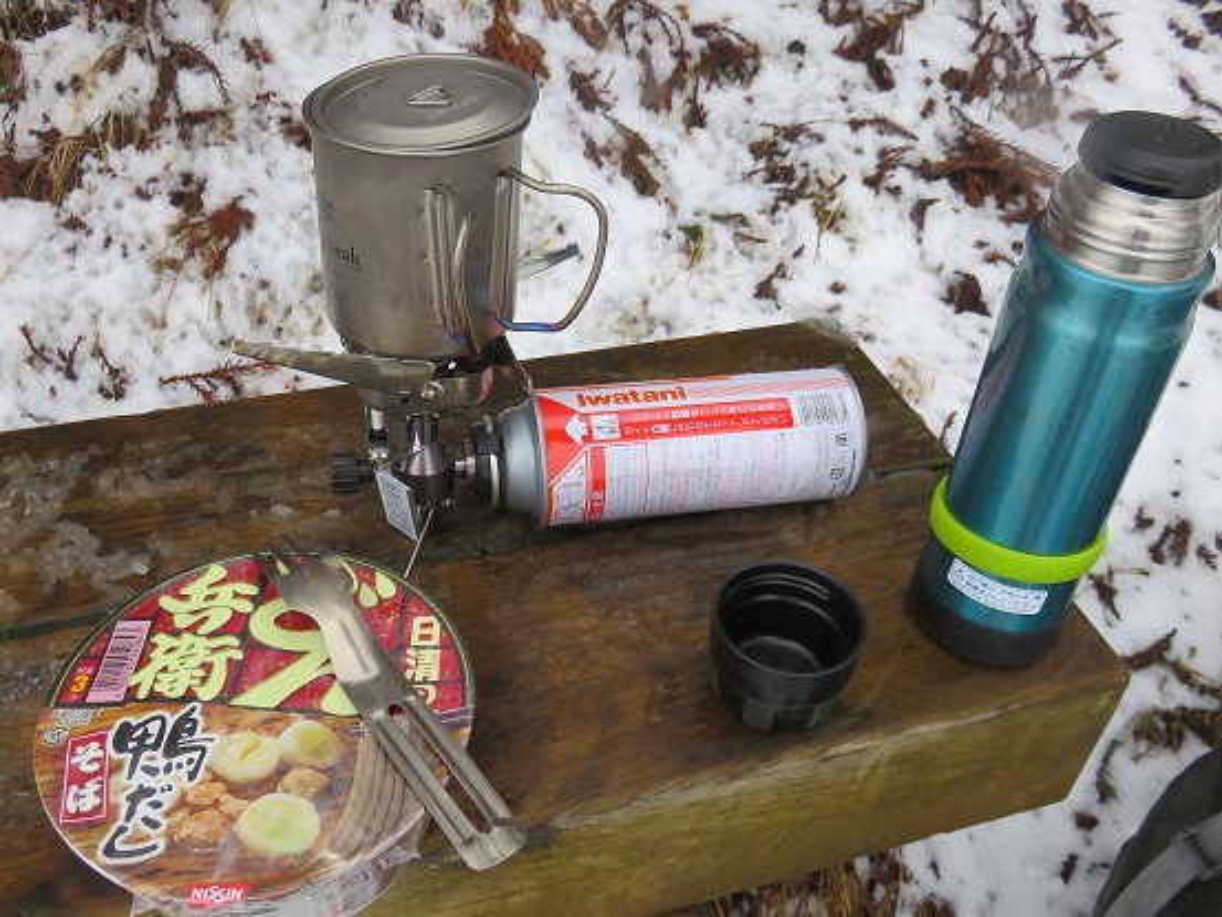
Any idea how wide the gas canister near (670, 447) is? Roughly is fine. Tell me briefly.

Maybe 7cm.

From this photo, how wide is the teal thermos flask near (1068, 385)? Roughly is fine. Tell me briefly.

Roughly 7cm.

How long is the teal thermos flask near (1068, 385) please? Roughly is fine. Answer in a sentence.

I'd put the teal thermos flask near (1068, 385) at 24cm.

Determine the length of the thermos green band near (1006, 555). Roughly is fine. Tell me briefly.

Around 7cm long.

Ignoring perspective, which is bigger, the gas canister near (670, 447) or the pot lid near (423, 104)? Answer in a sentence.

The bigger one is the gas canister.

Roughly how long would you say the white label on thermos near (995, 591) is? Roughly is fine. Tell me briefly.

Probably 5cm.

